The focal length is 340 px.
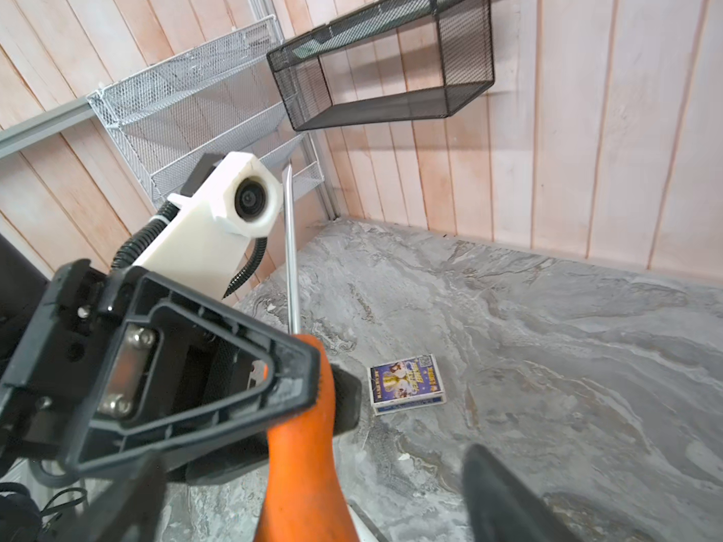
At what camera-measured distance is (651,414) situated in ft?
1.237

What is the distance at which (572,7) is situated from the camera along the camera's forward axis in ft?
1.450

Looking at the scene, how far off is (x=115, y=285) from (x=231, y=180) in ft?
0.224

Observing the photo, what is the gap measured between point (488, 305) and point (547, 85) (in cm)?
28.7

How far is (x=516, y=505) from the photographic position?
77 mm

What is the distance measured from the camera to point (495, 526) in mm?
85

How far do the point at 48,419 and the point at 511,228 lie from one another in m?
0.660

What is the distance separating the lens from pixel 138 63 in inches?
22.01

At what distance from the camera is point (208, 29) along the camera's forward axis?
634 millimetres

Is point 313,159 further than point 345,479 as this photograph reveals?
Yes

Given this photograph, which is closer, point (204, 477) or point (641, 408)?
point (204, 477)

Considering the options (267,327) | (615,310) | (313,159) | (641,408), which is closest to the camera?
(267,327)

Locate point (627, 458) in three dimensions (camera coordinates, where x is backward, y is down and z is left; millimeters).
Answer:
(-352, 160, -237)

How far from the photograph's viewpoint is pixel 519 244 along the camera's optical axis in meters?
0.647

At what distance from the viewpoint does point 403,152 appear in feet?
2.320

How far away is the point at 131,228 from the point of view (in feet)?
1.991

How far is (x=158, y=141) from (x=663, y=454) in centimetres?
77.5

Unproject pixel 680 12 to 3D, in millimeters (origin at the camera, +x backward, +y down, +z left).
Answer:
(-397, -241, -312)

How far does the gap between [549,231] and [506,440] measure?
1.135 feet

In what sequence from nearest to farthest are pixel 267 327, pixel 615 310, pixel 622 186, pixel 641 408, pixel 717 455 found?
1. pixel 267 327
2. pixel 717 455
3. pixel 641 408
4. pixel 615 310
5. pixel 622 186

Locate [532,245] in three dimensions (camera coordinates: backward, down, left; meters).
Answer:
(-0.635, -0.040, -0.283)

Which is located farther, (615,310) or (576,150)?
(576,150)

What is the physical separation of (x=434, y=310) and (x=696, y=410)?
0.911ft
